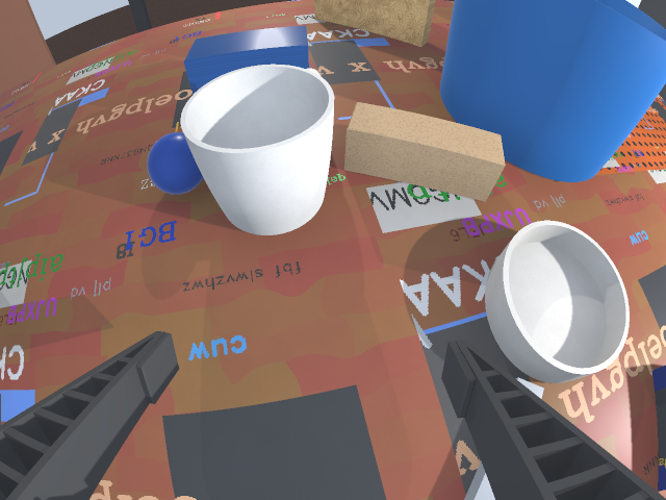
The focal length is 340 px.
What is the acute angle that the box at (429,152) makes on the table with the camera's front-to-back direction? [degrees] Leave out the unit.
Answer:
77
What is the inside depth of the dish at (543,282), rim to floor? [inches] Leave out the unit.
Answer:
0.8
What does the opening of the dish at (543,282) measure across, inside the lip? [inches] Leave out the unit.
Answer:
3.6
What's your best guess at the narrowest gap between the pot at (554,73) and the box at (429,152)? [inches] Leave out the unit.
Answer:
1.0
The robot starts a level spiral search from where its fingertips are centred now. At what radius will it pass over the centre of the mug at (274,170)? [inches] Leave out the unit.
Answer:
5.2
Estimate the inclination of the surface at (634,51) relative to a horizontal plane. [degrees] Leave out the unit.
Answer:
89
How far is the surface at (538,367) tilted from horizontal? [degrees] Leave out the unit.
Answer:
89
